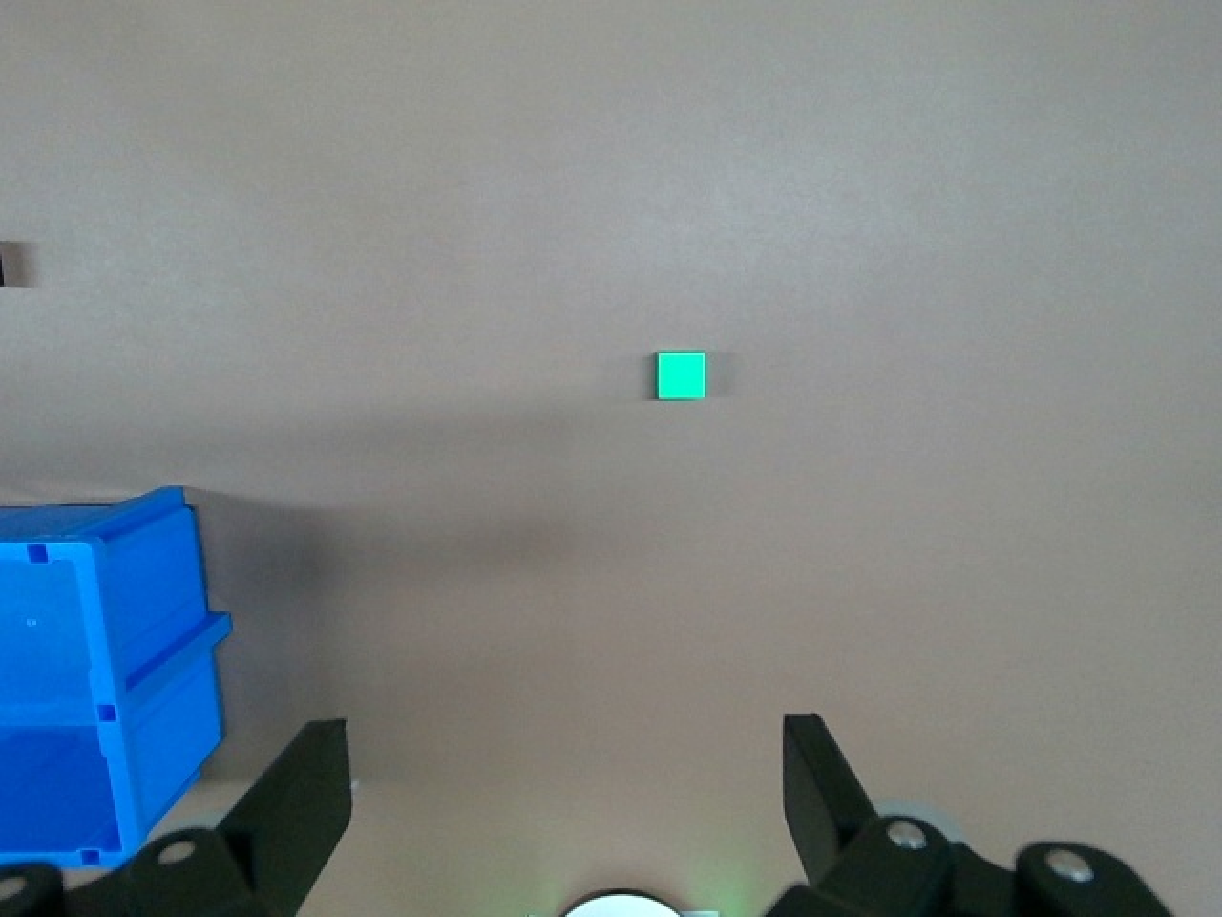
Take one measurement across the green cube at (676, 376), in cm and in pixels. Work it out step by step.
Actual size ~ 3.6 cm
Edges: (657, 376), (705, 376)
Size in the image = 705 - 657 = 48 px
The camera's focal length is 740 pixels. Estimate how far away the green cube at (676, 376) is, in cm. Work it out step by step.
Depth = focal length * actual size / size in the image = 740 * 3.6 / 48 = 55.5 cm
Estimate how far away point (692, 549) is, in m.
0.622
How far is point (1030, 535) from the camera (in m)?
0.611
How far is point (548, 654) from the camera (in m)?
0.646
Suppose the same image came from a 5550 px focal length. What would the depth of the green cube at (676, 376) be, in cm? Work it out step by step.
Depth = focal length * actual size / size in the image = 5550 * 3.6 / 48 = 416.2 cm
